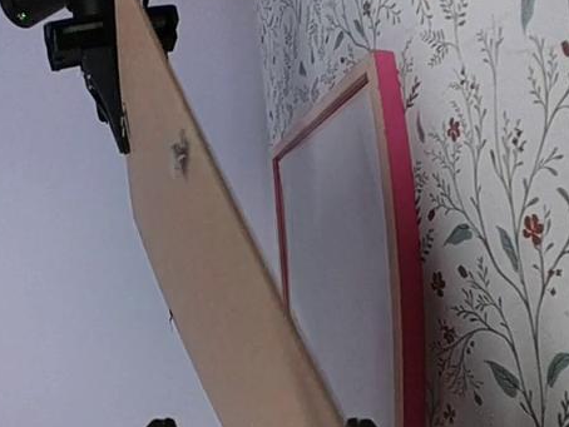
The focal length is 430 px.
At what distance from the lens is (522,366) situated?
201 millimetres

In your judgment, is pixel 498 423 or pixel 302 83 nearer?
pixel 498 423

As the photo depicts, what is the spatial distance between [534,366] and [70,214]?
0.668m

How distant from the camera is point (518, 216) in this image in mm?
207

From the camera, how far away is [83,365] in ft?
2.023

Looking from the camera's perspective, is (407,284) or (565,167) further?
(407,284)

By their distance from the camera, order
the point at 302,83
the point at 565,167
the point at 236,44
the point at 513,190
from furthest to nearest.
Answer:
1. the point at 236,44
2. the point at 302,83
3. the point at 513,190
4. the point at 565,167

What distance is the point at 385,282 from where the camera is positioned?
0.354 metres

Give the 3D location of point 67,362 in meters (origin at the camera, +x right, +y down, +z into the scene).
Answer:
(-0.356, 0.245, 0.610)

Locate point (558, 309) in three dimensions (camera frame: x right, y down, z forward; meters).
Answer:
(0.137, 0.047, 0.179)

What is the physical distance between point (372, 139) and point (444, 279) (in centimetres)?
13.9

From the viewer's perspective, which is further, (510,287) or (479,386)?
(479,386)

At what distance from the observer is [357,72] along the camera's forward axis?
34.0 centimetres

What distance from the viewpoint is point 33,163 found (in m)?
0.635

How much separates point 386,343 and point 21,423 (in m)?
0.627

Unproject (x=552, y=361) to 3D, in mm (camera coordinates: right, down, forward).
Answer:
(137, 74, 180)

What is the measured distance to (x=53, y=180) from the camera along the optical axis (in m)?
0.642

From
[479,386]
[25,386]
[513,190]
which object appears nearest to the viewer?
[513,190]

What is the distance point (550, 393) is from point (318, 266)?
0.339 metres

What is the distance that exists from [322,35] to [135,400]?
0.611m

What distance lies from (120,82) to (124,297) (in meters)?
0.476

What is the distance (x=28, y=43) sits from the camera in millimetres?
655

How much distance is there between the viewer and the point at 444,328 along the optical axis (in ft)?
0.899
